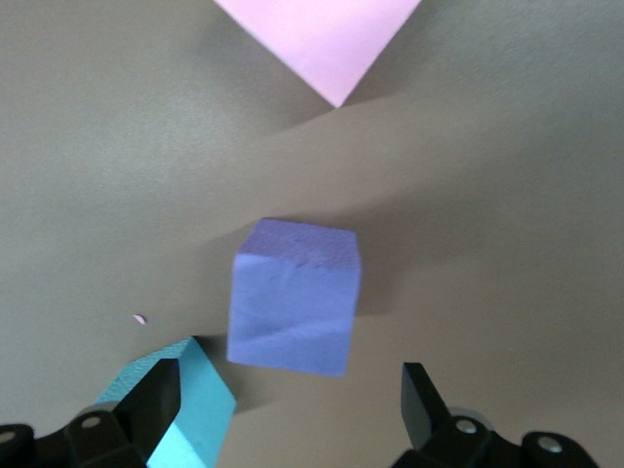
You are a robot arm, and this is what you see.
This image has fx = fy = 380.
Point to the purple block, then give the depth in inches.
(292, 298), 7.0 inches
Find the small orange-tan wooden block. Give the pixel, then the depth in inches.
I can't find the small orange-tan wooden block in this picture.
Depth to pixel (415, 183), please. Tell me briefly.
8.5 inches from the camera.
